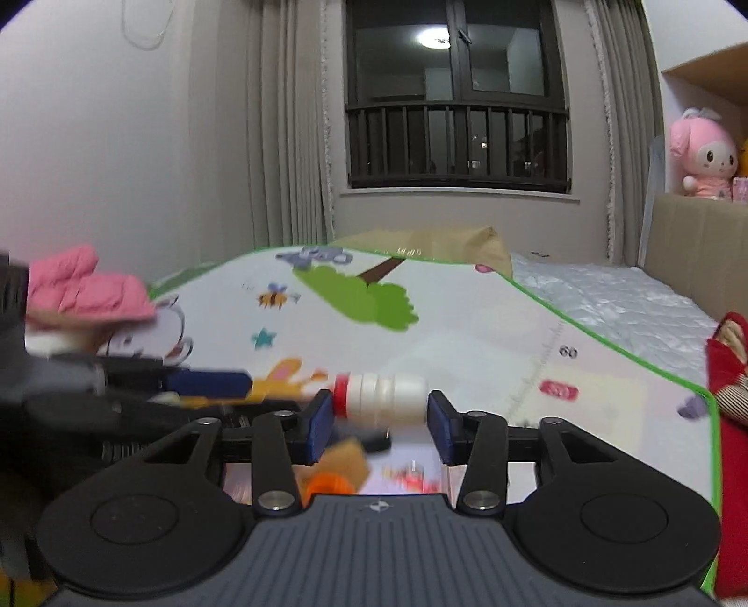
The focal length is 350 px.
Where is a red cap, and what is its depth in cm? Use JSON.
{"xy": [341, 412], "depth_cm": 13.2}
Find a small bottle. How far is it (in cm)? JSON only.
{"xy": [370, 399], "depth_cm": 13.3}
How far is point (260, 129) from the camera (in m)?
1.868
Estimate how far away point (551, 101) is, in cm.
165.1
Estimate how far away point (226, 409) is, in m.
0.143
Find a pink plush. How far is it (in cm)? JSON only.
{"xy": [115, 302], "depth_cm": 56.2}
